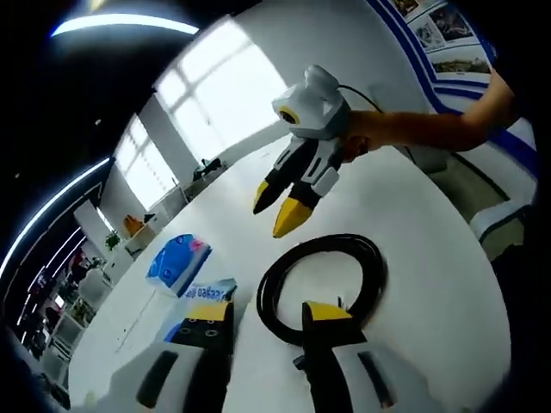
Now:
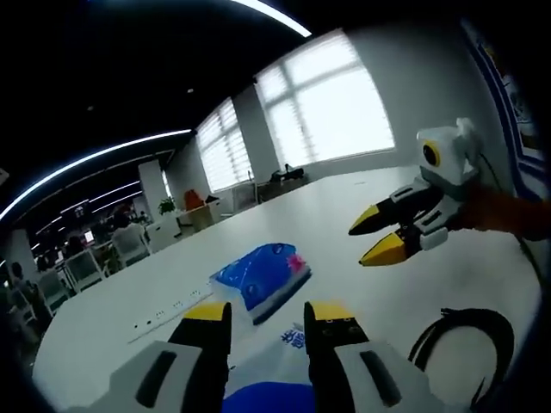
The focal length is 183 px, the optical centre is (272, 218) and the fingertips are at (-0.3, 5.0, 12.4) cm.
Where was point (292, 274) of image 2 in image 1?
[194, 254]
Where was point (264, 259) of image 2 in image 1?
[171, 249]
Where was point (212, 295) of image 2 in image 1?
[155, 291]
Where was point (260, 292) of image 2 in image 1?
[173, 273]
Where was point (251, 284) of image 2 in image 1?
[165, 269]
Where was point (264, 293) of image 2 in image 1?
[177, 273]
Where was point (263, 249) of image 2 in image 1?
[169, 243]
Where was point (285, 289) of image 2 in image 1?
[192, 266]
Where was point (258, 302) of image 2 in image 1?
[174, 280]
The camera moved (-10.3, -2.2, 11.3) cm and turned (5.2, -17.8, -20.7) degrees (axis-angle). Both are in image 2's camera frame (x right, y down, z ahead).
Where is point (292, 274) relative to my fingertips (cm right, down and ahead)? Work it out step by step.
Same point in image 1: (194, 254)
Lens distortion: too large to triangulate
Depth: about 27.0 cm
Right of the camera: about 3.0 cm
Down from the camera: about 8.5 cm
From the fingertips = (right, down, depth) - fingertips = (3.0, 8.5, 27.0) - (-0.3, 5.0, 12.4) = (3.3, 3.5, 14.6) cm
Between the fingers? no
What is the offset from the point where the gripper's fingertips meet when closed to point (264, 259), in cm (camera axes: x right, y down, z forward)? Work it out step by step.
Same point in image 1: (171, 249)
Lens distortion: too large to triangulate
Depth: about 26.6 cm
Right of the camera = (x - centre x) * depth / focal length = (264 - 272) * 26.6 / 183 = -1.2 cm
Down from the camera = (y - centre y) * depth / focal length = (259 - 218) * 26.6 / 183 = 6.0 cm
From the fingertips = (right, down, depth) - fingertips = (-1.2, 6.0, 26.6) - (-0.3, 5.0, 12.4) = (-0.9, 1.0, 14.2) cm
Between the fingers? no
